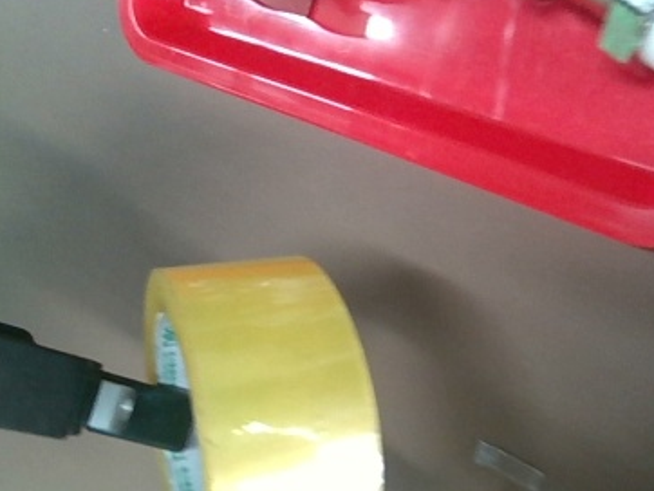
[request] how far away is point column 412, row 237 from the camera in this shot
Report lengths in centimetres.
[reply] 32.3 cm
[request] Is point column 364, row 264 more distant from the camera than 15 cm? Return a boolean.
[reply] true
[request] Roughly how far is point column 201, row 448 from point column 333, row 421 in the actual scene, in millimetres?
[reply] 39 mm
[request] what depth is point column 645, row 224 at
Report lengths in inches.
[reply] 9.1 in
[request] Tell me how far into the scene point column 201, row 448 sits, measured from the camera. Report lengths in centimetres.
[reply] 19.2 cm
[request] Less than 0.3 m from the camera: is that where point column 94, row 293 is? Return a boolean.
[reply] false
